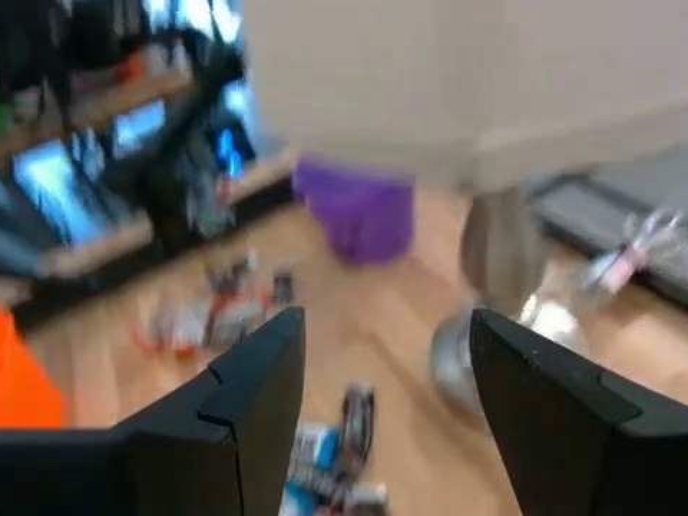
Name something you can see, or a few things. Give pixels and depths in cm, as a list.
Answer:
- candy [212, 307]: 57.5 cm
- purple basket [356, 209]: 50.0 cm

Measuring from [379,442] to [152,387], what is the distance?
261 millimetres

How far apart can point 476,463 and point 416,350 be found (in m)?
0.124

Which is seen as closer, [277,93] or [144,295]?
[277,93]

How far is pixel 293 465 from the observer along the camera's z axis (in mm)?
382

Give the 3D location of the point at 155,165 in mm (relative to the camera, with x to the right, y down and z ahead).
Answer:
(-243, -120, 608)

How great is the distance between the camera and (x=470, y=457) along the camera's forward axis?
0.363m

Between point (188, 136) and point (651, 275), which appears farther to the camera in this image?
point (188, 136)

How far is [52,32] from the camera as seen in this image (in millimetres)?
406

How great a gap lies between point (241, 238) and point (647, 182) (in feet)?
1.803

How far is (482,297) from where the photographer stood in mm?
331

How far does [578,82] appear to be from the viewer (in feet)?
0.445

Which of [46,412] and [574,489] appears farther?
[46,412]

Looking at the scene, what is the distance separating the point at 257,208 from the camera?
74.9 cm

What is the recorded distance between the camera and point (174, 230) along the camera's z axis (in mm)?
664

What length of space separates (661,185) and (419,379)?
0.394 meters

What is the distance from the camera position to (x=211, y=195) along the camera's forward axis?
2.305 ft

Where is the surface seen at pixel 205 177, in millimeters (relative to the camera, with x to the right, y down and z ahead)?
(-208, -122, 708)
